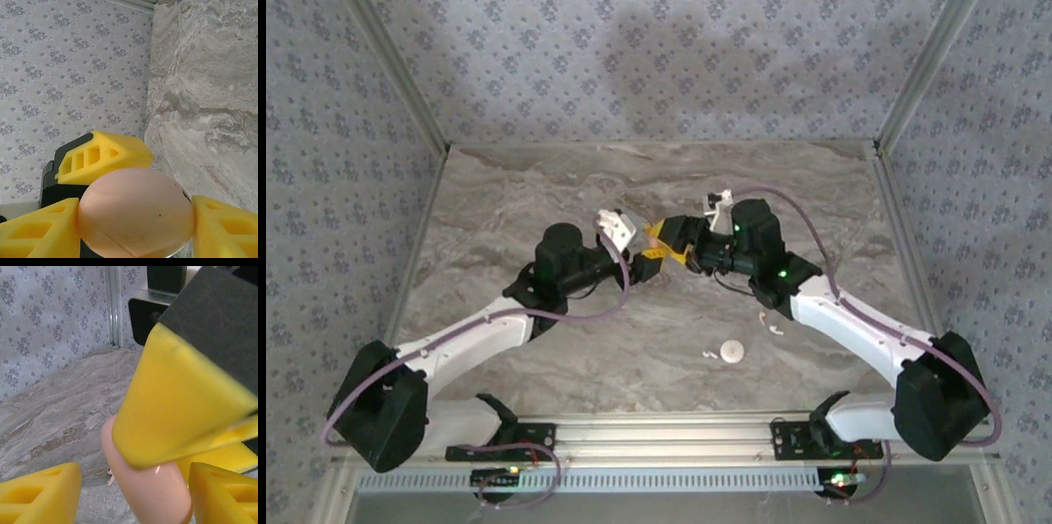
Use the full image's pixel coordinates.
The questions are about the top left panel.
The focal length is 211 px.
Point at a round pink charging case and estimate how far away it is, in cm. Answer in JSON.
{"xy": [135, 206], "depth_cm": 7.7}
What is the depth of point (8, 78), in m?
0.59
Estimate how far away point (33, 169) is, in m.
0.62
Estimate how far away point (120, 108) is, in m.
0.71
